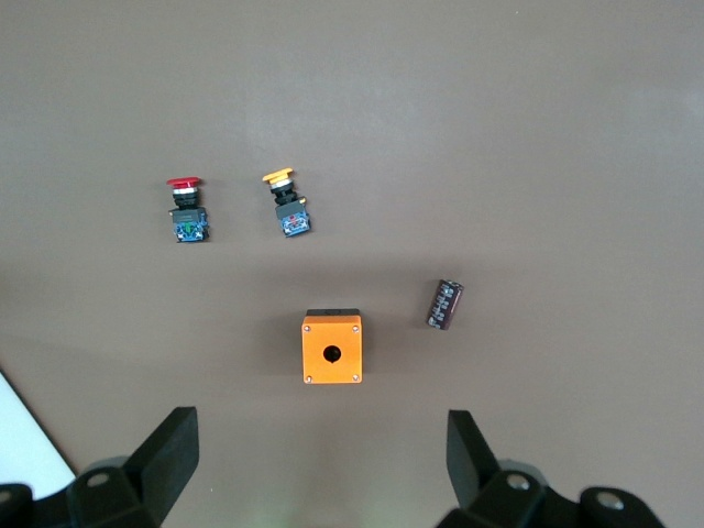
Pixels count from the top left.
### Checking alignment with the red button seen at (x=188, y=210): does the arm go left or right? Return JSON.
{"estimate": "left"}

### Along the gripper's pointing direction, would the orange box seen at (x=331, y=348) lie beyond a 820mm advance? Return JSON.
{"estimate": false}

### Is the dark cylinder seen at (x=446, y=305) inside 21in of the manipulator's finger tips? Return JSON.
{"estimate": true}

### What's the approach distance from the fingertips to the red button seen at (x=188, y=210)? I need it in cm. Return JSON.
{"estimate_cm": 36.8}

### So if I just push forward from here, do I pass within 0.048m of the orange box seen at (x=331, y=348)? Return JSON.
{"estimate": false}

